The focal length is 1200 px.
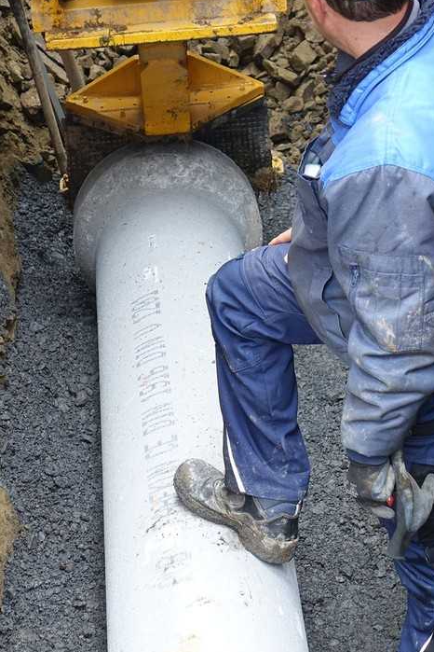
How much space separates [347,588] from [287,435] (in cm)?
82

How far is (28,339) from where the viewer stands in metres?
5.05

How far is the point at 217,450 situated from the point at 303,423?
0.97 m

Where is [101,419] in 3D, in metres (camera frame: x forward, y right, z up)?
(4.25, -0.41, -0.33)

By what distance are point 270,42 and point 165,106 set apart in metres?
1.81

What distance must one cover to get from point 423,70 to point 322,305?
0.67 metres

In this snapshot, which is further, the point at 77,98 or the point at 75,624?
the point at 77,98

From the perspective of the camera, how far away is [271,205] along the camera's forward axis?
5.80m

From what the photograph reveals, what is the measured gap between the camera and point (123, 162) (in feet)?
16.2

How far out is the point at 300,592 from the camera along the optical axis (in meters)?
4.15

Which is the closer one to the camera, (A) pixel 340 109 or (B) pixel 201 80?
(A) pixel 340 109

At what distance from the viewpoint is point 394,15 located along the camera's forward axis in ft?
9.56

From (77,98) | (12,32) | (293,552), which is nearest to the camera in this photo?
(293,552)

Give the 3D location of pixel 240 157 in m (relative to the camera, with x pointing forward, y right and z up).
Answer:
(5.54, 0.11, 0.78)

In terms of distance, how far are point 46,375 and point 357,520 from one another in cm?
142

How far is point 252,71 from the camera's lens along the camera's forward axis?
655 centimetres

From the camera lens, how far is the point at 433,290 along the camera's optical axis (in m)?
2.73

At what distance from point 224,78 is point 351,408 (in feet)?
8.78

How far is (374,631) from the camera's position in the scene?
13.2ft

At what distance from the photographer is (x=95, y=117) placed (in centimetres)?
509

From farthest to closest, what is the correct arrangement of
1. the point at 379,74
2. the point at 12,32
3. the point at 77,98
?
1. the point at 12,32
2. the point at 77,98
3. the point at 379,74

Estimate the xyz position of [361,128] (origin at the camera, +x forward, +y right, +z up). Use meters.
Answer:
(2.78, 0.34, 0.46)

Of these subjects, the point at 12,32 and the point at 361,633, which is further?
the point at 12,32
